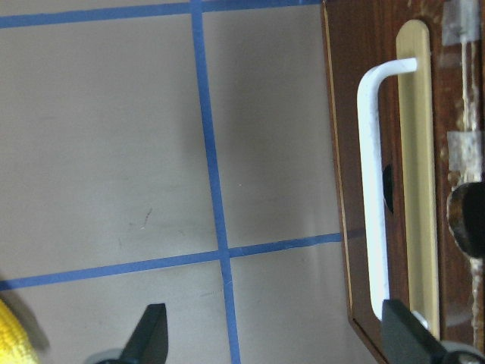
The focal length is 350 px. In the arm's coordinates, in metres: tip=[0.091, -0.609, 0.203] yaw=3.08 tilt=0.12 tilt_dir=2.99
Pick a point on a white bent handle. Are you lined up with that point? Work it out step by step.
White bent handle: at (367, 94)
Spot straight below the gripper: (235, 216)
Offset right in the image ≈ 0.064 m
Offset up in the image ≈ 0.101 m
Image right, in the arm's axes = (cos(yaw), sin(yaw)) = (cos(3.08), sin(3.08)) = (-0.998, 0.062)
Image up, in the arm's axes = (-sin(yaw), cos(yaw)) = (-0.062, -0.998)
Move = offset right * image right + offset up * image up = 0.064 * (-0.998, 0.062) + 0.101 * (-0.062, -0.998) = (-0.070, -0.097) m
New position = tip + move = (0.091, -0.609) + (-0.070, -0.097) = (0.021, -0.706) m
Distance to move = sqrt((-0.070)^2 + (-0.097)^2) = 0.120 m
Lined up (within 0.02 m)? 0.120 >= 0.02, so no
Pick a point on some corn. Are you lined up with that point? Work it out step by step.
Corn: at (16, 348)
Spot straight below the gripper: (235, 216)
Offset right in the image ≈ -0.207 m
Offset up in the image ≈ -0.106 m
Image right, in the arm's axes = (cos(yaw), sin(yaw)) = (cos(3.08), sin(3.08)) = (-0.998, 0.062)
Image up, in the arm's axes = (-sin(yaw), cos(yaw)) = (-0.062, -0.998)
Move = offset right * image right + offset up * image up = -0.207 * (-0.998, 0.062) + (-0.106) * (-0.062, -0.998) = (0.213, 0.093) m
New position = tip + move = (0.091, -0.609) + (0.213, 0.093) = (0.304, -0.516) m
Distance to move = sqrt(0.213^2 + 0.093^2) = 0.232 m
Lined up (within 0.02 m)? 0.232 >= 0.02, so no
